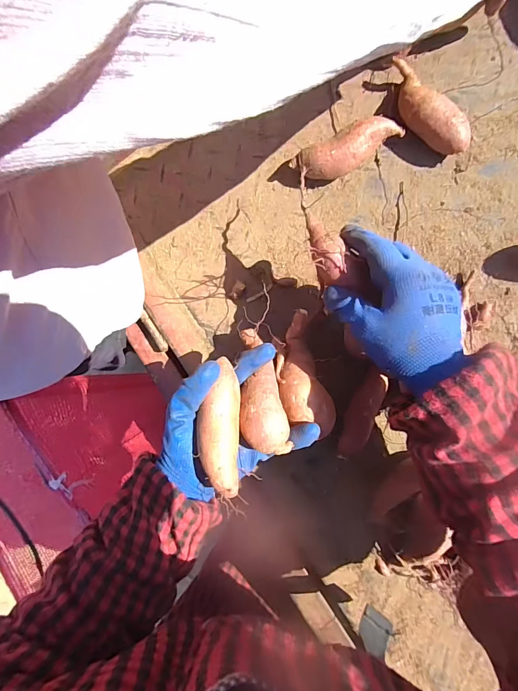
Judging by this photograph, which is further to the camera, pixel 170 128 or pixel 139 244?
pixel 139 244

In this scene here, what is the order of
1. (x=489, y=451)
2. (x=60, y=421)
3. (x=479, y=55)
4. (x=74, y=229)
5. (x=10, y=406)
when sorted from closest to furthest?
(x=489, y=451) < (x=74, y=229) < (x=479, y=55) < (x=10, y=406) < (x=60, y=421)

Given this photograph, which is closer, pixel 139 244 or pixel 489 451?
pixel 489 451

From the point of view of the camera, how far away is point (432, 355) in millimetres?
258

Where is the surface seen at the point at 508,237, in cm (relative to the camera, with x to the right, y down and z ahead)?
(27.6, -12.0, 39.2)

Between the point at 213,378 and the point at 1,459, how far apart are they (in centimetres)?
44.5

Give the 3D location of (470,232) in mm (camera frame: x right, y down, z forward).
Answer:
(238, -128, 399)

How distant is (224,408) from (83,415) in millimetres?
362

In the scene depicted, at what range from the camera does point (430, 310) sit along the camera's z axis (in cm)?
26.0

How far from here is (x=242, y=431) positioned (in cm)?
32.5

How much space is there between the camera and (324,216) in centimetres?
41.7

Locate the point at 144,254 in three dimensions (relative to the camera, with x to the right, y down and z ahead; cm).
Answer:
(-14.6, -11.6, 45.2)

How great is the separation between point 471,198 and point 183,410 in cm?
38.7

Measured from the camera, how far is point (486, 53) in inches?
15.20

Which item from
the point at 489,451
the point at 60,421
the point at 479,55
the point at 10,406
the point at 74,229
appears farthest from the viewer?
the point at 60,421

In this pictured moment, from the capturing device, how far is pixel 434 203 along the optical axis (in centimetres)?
40.2

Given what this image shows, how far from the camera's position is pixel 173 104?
4.81 inches

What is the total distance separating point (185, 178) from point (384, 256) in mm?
286

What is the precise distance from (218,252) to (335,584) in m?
0.429

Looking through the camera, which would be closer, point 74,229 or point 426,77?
point 74,229

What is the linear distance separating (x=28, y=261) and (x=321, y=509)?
1.285 ft

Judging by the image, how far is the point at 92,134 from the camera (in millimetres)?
110

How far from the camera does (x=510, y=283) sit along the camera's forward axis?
15.47 inches
